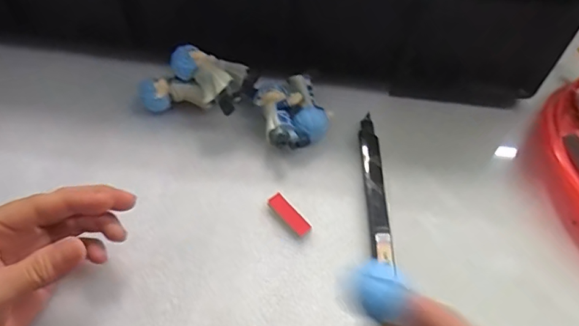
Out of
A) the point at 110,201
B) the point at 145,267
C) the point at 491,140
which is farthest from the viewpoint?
the point at 491,140

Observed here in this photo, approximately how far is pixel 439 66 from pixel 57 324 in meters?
0.34

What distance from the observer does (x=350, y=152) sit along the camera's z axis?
14.83 inches

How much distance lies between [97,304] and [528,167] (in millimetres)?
336

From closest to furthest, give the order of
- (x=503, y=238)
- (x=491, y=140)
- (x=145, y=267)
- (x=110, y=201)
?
(x=110, y=201) < (x=145, y=267) < (x=503, y=238) < (x=491, y=140)

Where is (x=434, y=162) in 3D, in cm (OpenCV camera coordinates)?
(11.7, -0.1, 38.0)

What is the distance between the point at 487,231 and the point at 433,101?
0.12 meters

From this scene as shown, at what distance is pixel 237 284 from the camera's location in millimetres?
314

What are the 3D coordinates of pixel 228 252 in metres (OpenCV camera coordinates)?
(-0.042, 0.062, 0.328)

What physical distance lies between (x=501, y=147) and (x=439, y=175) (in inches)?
2.45

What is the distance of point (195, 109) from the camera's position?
0.40 meters

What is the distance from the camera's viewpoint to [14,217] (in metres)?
0.26

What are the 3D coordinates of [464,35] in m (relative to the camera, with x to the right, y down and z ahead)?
(0.137, -0.099, 0.369)

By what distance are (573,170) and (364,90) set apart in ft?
0.59

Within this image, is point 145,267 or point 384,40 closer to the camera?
point 145,267

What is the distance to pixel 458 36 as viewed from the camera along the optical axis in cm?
37.0

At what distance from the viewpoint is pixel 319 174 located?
0.37m

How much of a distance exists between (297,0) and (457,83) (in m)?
0.16

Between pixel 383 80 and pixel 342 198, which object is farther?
pixel 383 80

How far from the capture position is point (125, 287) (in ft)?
1.02

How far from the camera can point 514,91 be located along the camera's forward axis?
0.41m

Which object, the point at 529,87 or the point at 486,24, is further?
the point at 529,87

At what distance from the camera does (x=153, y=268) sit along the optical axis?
1.044ft
